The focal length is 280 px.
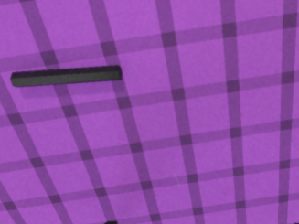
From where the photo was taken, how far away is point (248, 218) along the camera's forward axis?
5.09 inches

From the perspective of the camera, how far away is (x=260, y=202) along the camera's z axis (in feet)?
0.408

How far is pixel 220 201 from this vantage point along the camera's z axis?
0.410ft

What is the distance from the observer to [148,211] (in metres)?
0.130

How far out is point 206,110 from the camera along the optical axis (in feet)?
0.342

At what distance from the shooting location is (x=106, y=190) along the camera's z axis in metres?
0.125

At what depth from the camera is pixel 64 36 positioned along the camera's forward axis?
0.095 meters

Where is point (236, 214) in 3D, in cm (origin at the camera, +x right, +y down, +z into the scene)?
(4.2, 4.9, 12.8)

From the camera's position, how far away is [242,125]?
0.348ft

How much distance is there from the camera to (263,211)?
12.7cm
